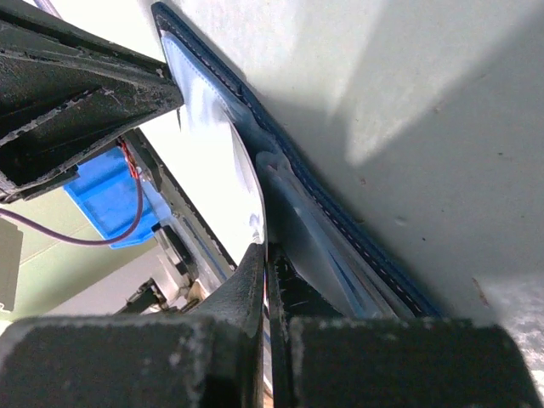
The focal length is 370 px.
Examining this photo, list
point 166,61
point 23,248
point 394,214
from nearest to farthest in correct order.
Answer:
1. point 394,214
2. point 166,61
3. point 23,248

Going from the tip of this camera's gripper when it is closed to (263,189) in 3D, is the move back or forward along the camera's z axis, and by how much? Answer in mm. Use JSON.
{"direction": "back", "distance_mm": 22}

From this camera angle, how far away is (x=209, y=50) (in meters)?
0.127

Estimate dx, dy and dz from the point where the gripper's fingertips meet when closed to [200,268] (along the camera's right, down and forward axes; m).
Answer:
(-0.114, 0.086, 0.441)

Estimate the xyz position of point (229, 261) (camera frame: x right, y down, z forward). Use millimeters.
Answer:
(-39, 53, 338)

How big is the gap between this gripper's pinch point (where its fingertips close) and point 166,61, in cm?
9.3

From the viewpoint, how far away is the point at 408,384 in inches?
1.20

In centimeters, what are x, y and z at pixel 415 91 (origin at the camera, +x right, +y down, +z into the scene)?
(2.6, -2.0, 6.6)

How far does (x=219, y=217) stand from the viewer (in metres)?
0.265

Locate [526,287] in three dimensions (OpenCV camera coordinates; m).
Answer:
(0.048, 0.016, 0.069)

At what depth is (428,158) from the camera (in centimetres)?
7.1

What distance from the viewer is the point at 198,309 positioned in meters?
0.081

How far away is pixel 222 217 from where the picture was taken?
0.258 meters

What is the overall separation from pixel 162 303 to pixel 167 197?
73.2 cm

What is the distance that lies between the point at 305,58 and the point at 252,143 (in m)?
0.045

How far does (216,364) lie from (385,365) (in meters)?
0.016

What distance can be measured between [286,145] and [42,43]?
0.094 metres

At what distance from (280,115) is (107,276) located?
2.099 meters

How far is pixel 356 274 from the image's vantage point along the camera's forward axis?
10.6cm

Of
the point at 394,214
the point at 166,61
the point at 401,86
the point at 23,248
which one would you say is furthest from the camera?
the point at 23,248

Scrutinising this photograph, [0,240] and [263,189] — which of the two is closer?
[263,189]

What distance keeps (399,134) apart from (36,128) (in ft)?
0.472

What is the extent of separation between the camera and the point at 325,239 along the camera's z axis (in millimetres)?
109

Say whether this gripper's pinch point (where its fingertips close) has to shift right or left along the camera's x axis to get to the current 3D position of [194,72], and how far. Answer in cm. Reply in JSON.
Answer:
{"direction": "left", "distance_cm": 2.8}

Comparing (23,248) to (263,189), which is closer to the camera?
(263,189)

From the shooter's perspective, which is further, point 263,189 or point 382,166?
point 263,189

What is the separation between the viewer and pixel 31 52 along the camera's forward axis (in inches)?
4.80
